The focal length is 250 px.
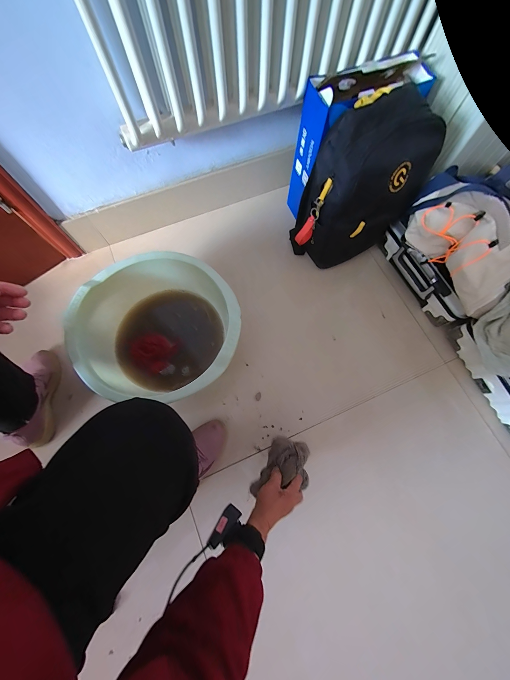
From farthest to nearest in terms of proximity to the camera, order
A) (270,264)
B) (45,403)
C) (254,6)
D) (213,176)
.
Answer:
(270,264), (213,176), (45,403), (254,6)

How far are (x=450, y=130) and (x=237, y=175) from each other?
0.562 meters

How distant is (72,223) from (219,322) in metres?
0.487

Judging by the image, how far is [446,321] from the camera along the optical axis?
71.3 cm

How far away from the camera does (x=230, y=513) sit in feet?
1.512

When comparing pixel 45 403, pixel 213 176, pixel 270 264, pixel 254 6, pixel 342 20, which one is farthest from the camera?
pixel 270 264

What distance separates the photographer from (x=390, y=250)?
30.51 inches

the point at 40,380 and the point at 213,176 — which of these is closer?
the point at 40,380

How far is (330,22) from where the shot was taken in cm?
49.8

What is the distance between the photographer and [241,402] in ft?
2.267

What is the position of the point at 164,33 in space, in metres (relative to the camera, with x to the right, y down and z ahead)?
(-0.156, -0.526, 0.435)

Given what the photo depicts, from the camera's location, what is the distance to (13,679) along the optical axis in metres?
0.161

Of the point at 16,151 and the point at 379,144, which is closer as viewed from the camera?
the point at 379,144

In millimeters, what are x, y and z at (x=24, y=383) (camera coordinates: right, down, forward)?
(-486, 91, 534)

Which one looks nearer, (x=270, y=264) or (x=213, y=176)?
(x=213, y=176)

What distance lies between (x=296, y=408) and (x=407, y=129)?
65.2cm

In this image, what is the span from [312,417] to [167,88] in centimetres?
79.4

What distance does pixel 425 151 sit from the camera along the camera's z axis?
1.790 ft

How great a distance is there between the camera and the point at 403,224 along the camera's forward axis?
2.364 feet

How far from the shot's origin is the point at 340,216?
62.6 centimetres

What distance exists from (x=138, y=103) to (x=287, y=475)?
81.6 centimetres

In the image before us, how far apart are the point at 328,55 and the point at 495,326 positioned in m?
0.694

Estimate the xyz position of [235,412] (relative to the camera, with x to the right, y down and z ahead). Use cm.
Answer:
(-5.3, 19.6, 68.4)
